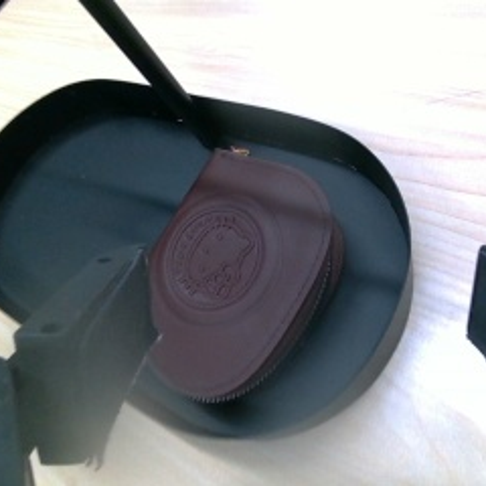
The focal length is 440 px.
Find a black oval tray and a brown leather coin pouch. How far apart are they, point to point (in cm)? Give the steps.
Black oval tray: at (33, 213), depth ≈ 30.0 cm
Brown leather coin pouch: at (241, 274), depth ≈ 18.7 cm
Gap in the image plane ≈ 15.4 cm
Depth gap = 30.0 − 18.7 = 11.3 cm
Total distance = √(gap in the image plane² + depth gap²) = √(15.4² + 11.3²) = 19.1 cm
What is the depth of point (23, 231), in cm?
29.6
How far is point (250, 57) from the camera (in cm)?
29.6
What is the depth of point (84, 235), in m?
0.27
